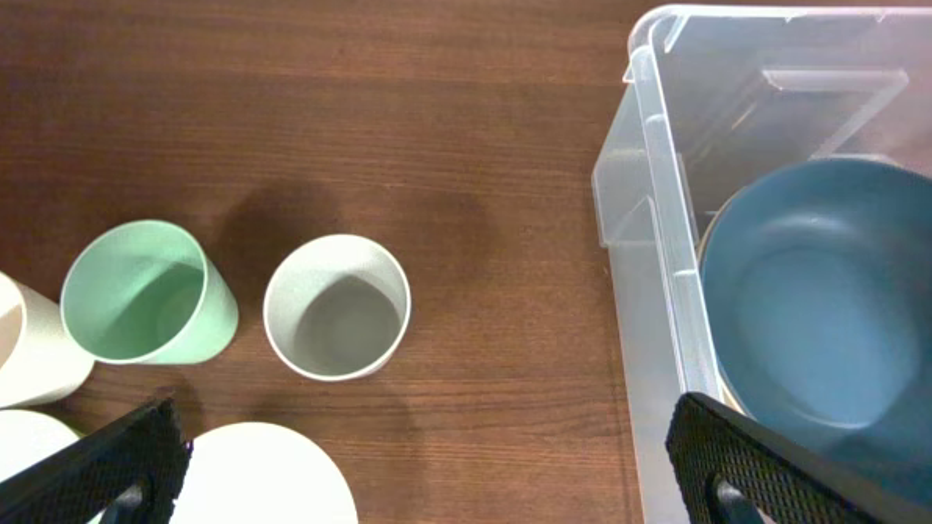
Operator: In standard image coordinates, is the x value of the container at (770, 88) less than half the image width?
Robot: no
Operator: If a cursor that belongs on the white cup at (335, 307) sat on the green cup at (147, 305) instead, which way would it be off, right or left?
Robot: left
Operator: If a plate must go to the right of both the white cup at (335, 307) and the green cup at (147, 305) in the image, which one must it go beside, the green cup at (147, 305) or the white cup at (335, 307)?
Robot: the white cup
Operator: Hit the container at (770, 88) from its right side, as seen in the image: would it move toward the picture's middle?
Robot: yes
